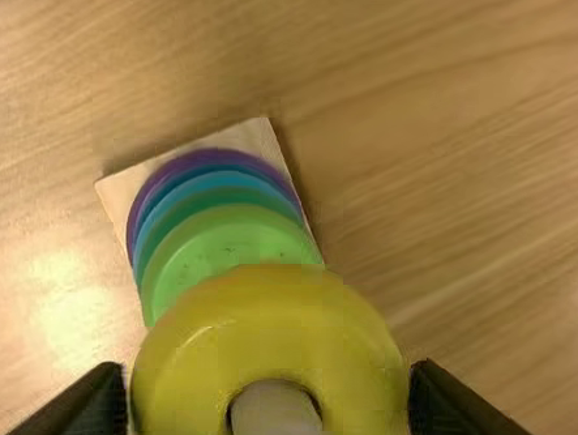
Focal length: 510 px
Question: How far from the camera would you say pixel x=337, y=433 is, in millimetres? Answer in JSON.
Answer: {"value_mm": 82}

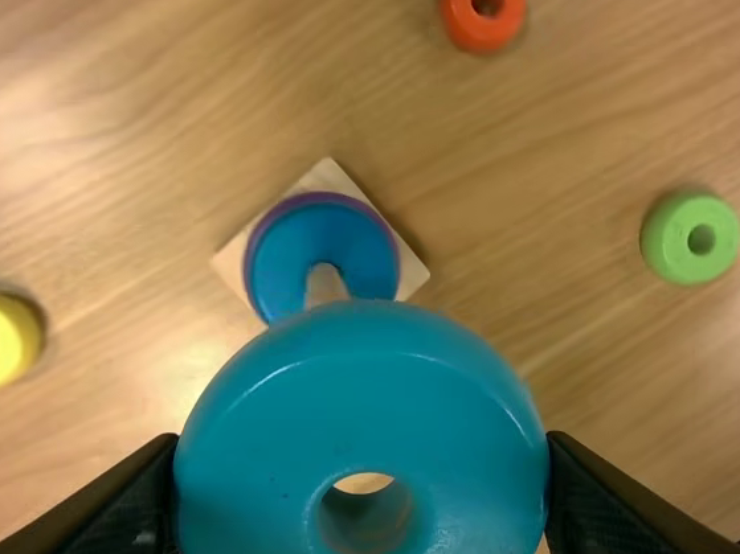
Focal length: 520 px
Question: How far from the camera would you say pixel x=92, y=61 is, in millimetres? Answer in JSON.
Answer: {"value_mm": 261}

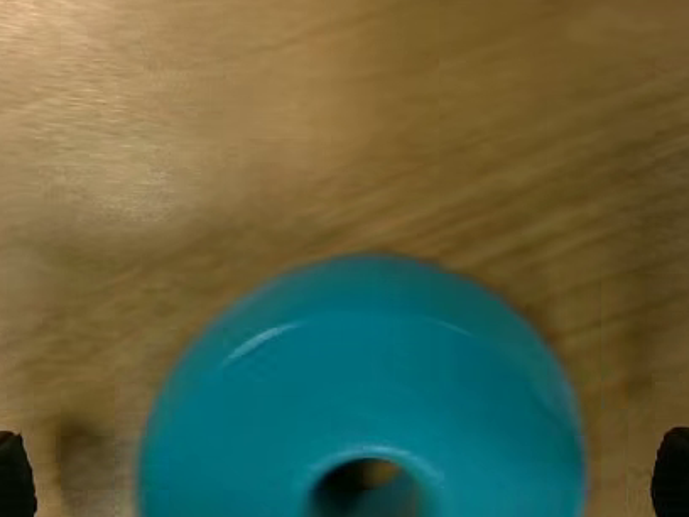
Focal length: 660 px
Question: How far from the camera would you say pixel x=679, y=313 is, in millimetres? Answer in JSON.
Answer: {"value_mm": 102}

